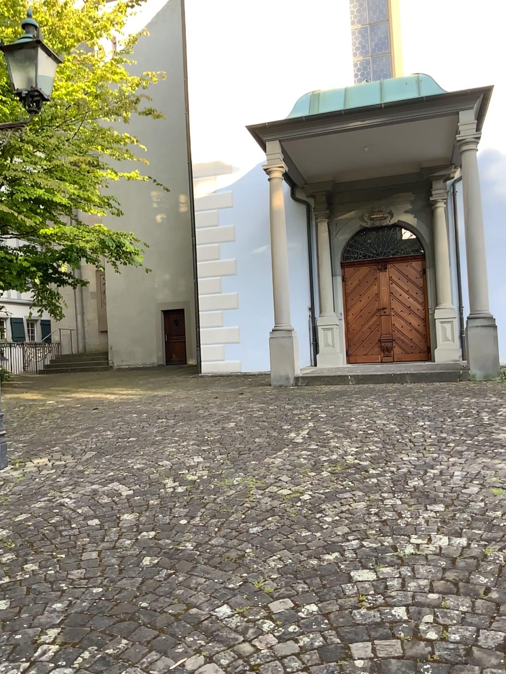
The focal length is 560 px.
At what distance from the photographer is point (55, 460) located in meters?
4.99

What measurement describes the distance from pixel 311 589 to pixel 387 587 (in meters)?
0.32

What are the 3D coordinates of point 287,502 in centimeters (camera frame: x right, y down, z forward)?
(22, 107, 347)

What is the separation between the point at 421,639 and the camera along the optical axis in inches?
78.4

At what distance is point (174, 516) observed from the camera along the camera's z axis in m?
3.39

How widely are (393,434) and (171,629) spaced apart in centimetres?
303

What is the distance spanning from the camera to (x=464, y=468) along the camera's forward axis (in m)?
3.76

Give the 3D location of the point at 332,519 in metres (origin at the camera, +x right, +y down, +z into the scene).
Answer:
(0.45, 1.06, 3.14)

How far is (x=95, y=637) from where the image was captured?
2166 millimetres

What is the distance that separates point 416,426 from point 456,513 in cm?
194

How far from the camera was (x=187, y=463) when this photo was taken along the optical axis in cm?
455

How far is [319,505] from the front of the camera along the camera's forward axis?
3.37 metres

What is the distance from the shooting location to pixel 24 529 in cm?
332

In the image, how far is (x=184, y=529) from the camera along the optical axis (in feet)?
10.4

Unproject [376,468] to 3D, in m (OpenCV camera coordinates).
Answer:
(0.88, 0.98, 3.96)
